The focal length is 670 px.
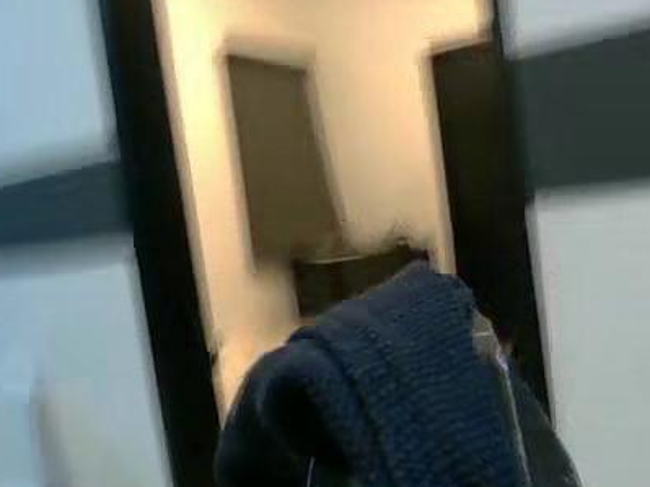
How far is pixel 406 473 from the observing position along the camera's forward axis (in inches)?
2.66

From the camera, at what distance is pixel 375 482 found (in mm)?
67

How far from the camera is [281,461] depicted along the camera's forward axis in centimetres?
8.5

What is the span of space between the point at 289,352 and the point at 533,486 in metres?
0.03

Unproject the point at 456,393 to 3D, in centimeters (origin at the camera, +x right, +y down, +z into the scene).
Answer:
(1.5, 1.7, 7.5)

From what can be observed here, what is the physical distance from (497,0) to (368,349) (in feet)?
2.71

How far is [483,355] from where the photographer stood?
0.08 meters

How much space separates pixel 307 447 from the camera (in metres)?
0.08

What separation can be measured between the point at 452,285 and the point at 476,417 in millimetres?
24

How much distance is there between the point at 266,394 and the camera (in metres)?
0.08

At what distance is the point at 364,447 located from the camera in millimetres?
69

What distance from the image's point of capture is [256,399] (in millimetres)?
85

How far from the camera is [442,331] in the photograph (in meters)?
0.08

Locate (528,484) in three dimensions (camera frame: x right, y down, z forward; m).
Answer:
(0.022, 0.026, 0.069)

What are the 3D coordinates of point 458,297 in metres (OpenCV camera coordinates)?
(0.018, 0.007, 0.090)
